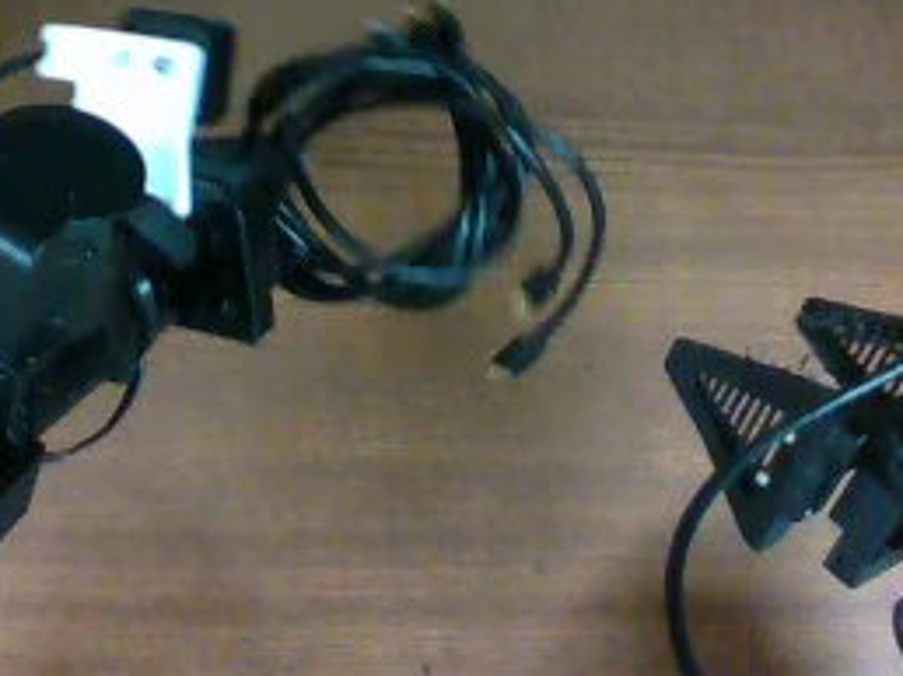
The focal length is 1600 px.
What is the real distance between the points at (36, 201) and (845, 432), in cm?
28.5
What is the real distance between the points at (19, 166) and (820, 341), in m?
0.36
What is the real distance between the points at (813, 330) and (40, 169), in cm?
35.5
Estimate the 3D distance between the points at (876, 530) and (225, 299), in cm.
25.1
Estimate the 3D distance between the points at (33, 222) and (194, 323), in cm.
16.2
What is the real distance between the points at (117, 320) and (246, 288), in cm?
5.8
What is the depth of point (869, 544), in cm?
56.4
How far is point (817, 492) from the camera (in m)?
0.56
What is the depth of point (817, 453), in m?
0.55
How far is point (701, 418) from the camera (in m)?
0.60
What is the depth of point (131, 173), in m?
0.52
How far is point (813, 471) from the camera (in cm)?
55.5
